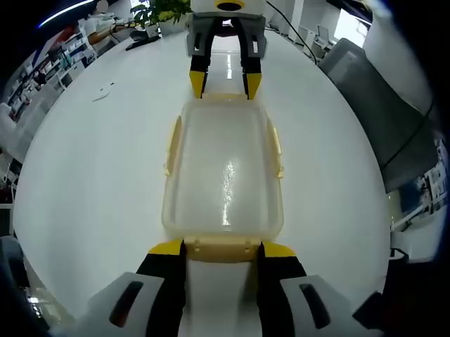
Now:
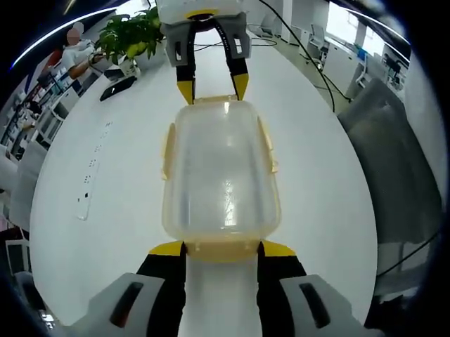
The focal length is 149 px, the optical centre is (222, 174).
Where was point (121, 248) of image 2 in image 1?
[138, 97]
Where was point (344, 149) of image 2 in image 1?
[320, 75]
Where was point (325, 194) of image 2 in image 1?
[304, 83]
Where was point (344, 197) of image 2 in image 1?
[321, 91]
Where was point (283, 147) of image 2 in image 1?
[271, 61]
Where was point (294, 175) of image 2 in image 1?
[279, 70]
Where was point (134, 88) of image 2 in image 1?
[160, 41]
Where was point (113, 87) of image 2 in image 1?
[136, 43]
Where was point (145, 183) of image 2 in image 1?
[172, 67]
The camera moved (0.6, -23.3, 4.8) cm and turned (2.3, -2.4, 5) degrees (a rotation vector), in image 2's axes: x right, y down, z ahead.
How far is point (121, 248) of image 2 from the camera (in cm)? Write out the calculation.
Same point in image 1: (138, 97)
Lens distortion: too large to triangulate
Depth by eye: about 17.4 cm
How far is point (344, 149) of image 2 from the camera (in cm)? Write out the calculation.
Same point in image 1: (320, 75)
Lens distortion: too large to triangulate
Depth by eye: about 22.9 cm
